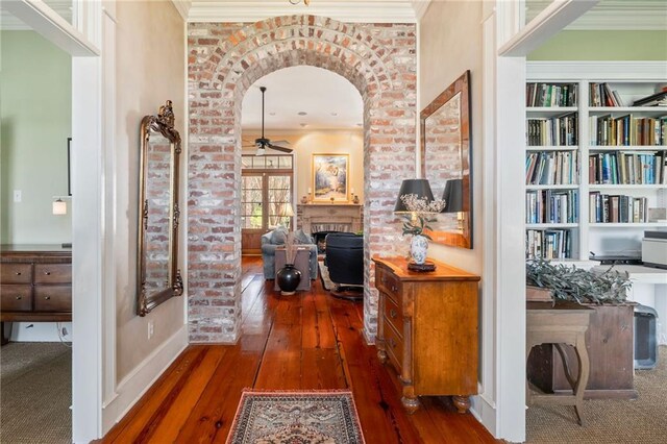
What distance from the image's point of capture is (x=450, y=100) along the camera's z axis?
2395mm

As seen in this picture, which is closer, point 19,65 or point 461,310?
point 461,310

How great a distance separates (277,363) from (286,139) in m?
7.52

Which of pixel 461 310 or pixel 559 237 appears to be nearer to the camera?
pixel 461 310

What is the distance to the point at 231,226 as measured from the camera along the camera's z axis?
3086 millimetres

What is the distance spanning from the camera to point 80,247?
5.91 ft

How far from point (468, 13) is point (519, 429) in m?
2.61

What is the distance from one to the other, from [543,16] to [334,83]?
4.59 m

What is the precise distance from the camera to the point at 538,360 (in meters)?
2.28

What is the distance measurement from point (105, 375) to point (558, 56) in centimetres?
444

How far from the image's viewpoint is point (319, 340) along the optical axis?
3193 mm

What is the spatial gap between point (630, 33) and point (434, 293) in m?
3.38

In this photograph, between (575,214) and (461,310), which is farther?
(575,214)

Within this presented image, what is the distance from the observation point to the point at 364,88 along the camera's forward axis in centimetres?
324

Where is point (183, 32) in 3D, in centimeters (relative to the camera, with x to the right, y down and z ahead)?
(-141, -179, 305)

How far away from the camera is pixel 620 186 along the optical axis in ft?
9.83

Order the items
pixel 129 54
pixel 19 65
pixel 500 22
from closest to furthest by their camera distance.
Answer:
pixel 500 22
pixel 129 54
pixel 19 65

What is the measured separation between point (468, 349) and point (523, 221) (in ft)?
2.78

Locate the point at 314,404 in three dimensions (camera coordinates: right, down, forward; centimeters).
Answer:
(-13, 120, 212)

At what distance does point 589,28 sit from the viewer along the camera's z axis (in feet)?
10.3

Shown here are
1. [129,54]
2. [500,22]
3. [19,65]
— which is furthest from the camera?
[19,65]

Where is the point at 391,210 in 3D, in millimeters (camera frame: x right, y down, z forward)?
(561, -116, 3123)

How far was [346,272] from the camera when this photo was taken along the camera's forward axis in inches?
193
